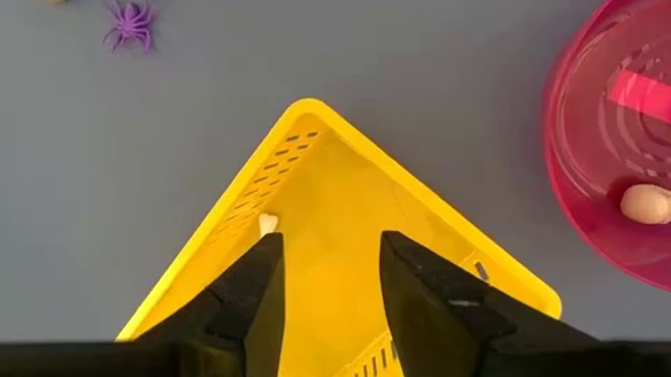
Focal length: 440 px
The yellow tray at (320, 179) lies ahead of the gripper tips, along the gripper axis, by 9.8 cm.
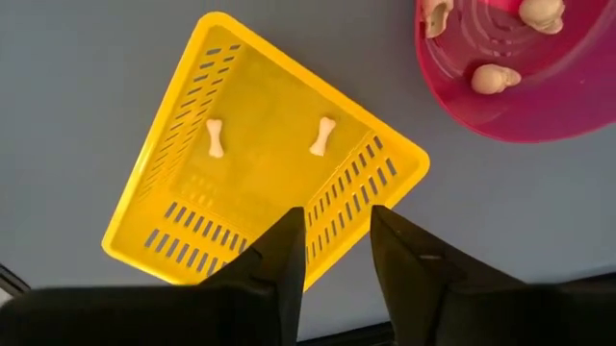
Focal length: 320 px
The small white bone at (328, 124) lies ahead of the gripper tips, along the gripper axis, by 8.7 cm.
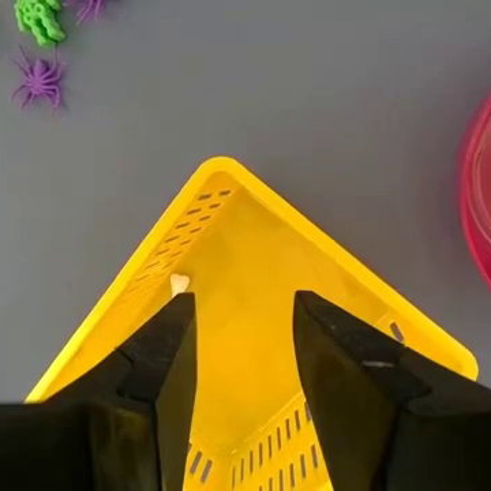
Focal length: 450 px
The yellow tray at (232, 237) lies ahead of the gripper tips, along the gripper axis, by 9.8 cm.
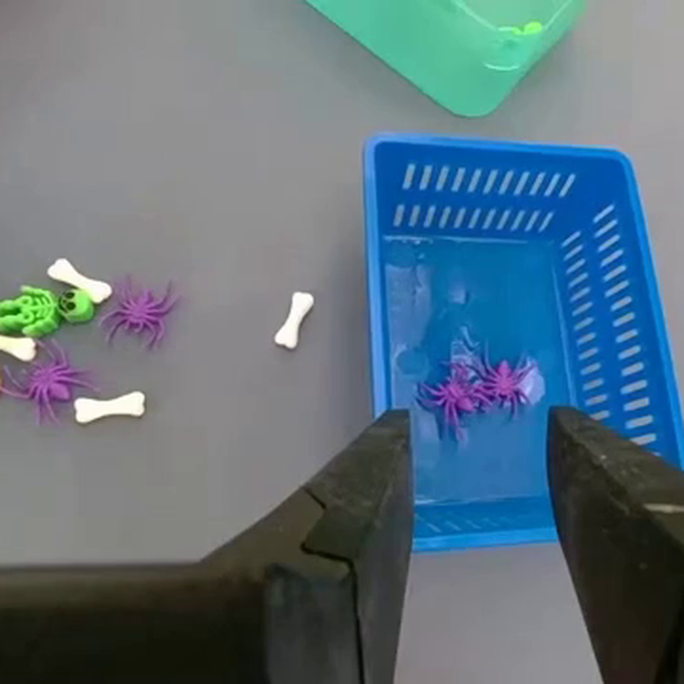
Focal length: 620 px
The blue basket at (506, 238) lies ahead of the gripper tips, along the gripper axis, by 19.9 cm.
